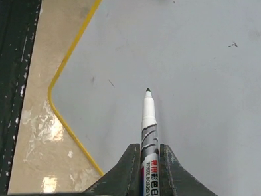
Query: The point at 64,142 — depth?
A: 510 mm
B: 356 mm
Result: B
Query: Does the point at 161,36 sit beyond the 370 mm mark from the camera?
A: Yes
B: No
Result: B
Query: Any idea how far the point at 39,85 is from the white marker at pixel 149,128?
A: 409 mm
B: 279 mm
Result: B
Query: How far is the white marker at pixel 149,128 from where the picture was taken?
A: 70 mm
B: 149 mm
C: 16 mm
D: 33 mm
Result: B
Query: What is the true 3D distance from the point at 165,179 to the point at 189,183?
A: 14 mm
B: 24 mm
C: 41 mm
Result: A
